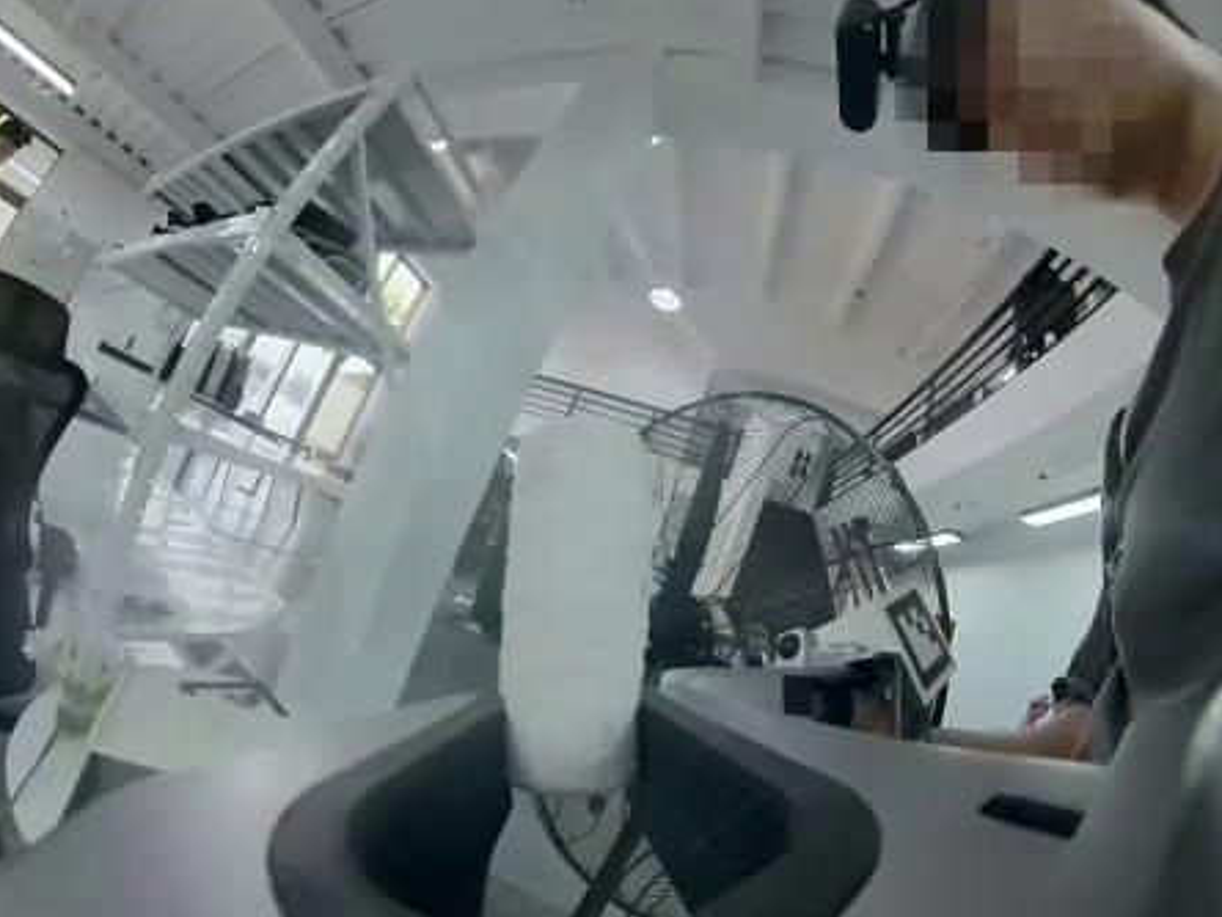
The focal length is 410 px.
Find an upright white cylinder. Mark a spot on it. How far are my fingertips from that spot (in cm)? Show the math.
Where the fingertips would meet: pixel (591, 671), depth ≈ 11.0 cm
Upright white cylinder: pixel (582, 574), depth ≈ 9.8 cm
Forward = object depth − fingertip depth = 9.8 − 11.0 = -1.2 cm
Right of the fingertips ≈ -0.3 cm
Down from the fingertips ≈ -3.1 cm
Straight-line distance = √(forward² + right² + down²) = √((-1.2)² + (-0.3)² + (-3.1)²) = 3.3 cm
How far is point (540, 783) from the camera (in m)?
0.090
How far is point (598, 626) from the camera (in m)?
0.097
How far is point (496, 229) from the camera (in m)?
1.018
